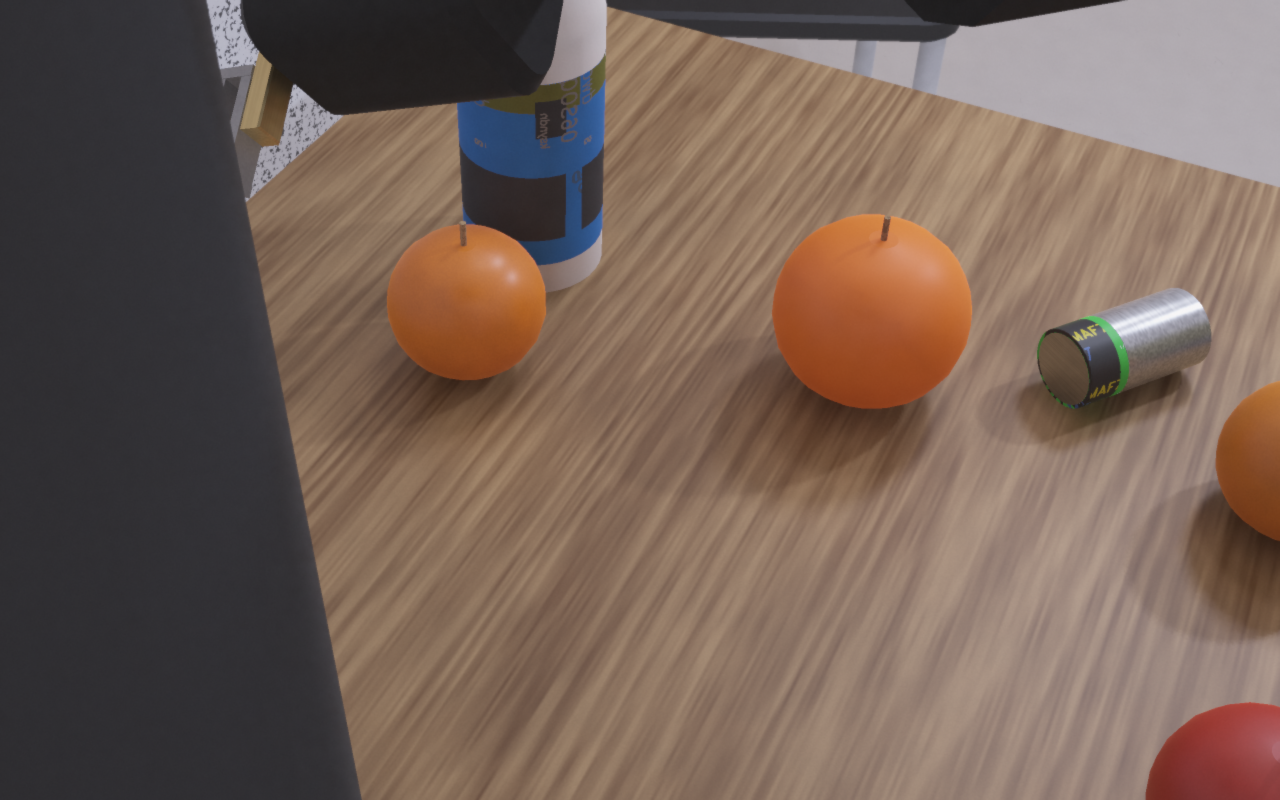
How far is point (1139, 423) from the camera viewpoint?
24.56 inches

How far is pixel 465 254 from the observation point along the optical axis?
1.956 ft

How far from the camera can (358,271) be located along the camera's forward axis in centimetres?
67.7

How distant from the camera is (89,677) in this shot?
17.3 centimetres

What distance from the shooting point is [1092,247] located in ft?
2.319

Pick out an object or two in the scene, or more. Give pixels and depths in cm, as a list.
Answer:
- battery [1123, 347]: 61.2 cm

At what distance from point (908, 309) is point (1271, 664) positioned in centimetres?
17.5

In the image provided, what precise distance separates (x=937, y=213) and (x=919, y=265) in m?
0.147

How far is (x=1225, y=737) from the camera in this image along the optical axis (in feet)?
1.477

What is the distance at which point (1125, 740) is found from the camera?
20.22 inches

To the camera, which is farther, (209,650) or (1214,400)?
(1214,400)

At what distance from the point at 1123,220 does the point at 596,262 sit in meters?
0.245

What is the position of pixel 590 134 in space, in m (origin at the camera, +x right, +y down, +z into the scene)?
(-0.020, -0.106, 0.630)

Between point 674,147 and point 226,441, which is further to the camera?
point 674,147

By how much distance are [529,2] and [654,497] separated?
0.844ft

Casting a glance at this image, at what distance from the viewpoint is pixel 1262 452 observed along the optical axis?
1.808ft

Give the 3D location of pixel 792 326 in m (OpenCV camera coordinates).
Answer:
(0.058, -0.028, 0.594)

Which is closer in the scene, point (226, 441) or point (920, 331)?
point (226, 441)
